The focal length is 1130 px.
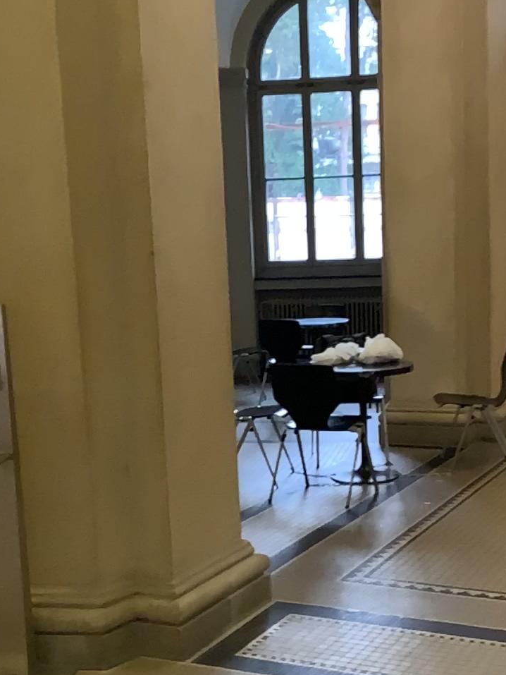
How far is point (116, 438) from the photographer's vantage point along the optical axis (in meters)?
4.15

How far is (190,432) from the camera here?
14.2 ft

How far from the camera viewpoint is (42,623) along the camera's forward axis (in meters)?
4.12

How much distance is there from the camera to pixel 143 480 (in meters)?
4.18

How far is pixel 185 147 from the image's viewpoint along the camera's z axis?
4289mm

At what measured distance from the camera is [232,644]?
4.22 meters

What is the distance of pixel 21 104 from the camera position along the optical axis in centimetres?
401

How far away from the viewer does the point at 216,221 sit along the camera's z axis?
4503mm

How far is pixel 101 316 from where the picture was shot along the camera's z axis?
4.14 m
